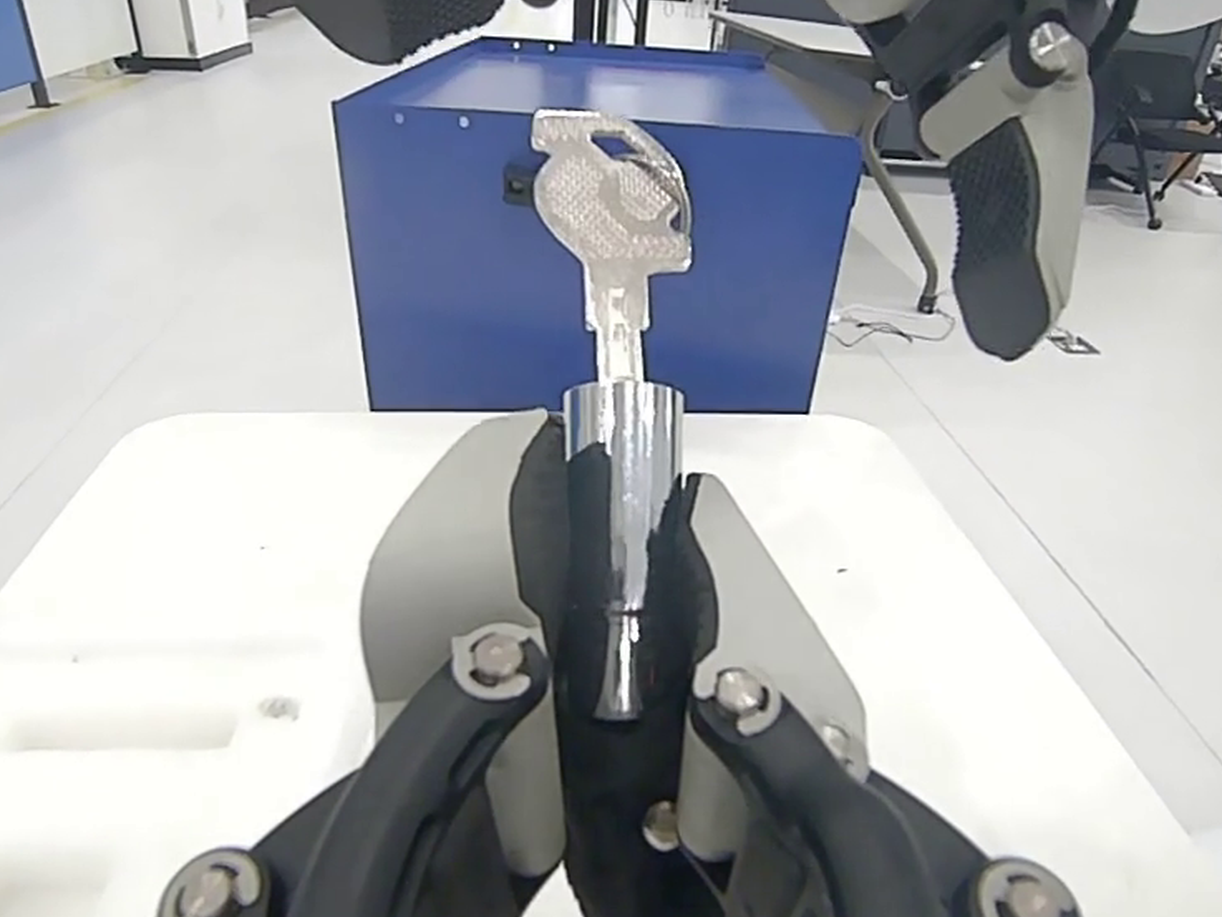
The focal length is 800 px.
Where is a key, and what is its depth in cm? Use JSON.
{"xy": [619, 206], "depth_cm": 13.2}
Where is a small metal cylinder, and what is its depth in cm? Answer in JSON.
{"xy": [619, 431], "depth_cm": 12.1}
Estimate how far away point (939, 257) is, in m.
3.092
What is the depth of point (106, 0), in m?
4.870
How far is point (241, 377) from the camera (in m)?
1.933
